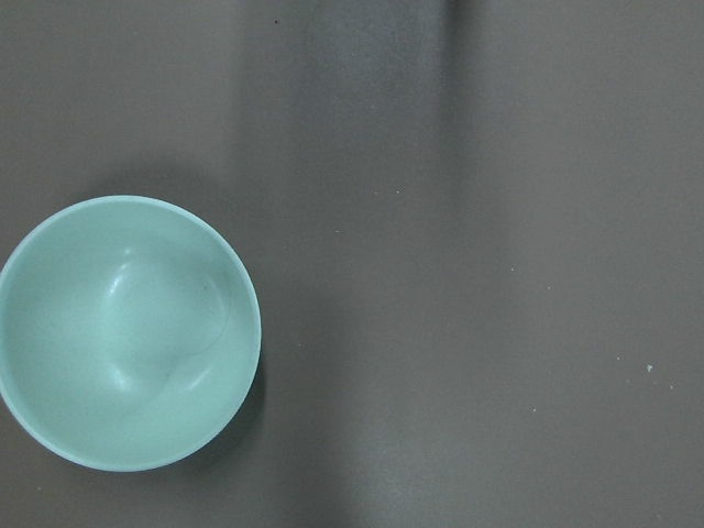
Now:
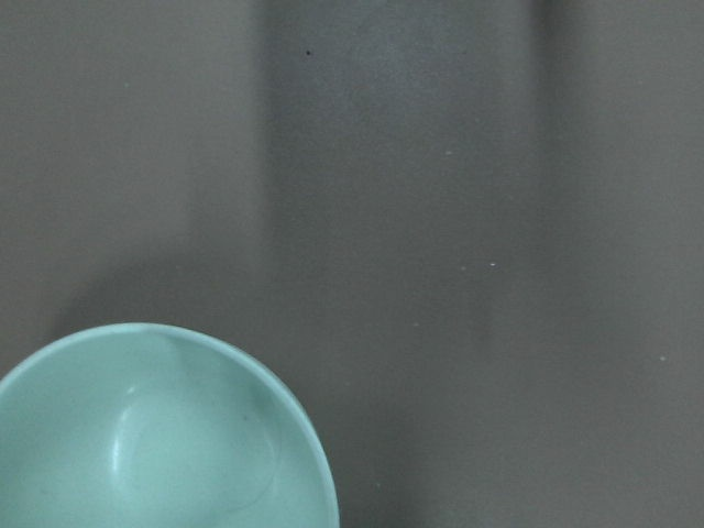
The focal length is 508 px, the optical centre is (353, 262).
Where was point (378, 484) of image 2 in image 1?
[300, 345]
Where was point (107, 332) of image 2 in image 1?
[112, 200]
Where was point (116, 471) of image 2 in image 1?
[105, 318]
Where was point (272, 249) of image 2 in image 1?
[236, 166]
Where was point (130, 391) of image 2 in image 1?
[121, 258]
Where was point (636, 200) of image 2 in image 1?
[506, 154]
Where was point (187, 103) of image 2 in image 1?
[181, 51]
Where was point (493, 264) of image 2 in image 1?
[398, 192]
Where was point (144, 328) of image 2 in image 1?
[138, 199]
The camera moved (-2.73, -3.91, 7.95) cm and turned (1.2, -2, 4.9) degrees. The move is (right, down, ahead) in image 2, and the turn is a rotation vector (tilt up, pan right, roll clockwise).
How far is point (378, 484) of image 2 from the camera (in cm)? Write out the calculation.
Same point in image 1: (300, 345)
Lens distortion: small
With the camera's turn undone = (300, 345) rotated by (-1.2, 2, -4.9) degrees = (325, 359)
Disparity in y = 359 - 484 = -125 px
Pixels from centre = 359 - 262 = 97 px
Depth = (focal length · move down - pixels from centre · move ahead) / disparity = (508 · (-3.91) - 97 · 7.95) / (-125) = (-1986.28 - 771.15) / (-125) = -2757.43 / (-125) = 22.1 cm
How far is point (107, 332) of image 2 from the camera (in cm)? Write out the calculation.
Same point in image 1: (112, 200)
Lens distortion: small
With the camera's turn undone = (112, 200) rotated by (-1.2, 2, -4.9) degrees = (130, 231)
Disparity in y = 231 - 332 = -101 px
Pixels from centre = 231 - 262 = -31 px
Depth = (focal length · move down - pixels from centre · move ahead) / disparity = (508 · (-3.91) - (-31) · 7.95) / (-101) = (-1986.28 - (-246.45)) / (-101) = -1739.83 / (-101) = 17.2 cm
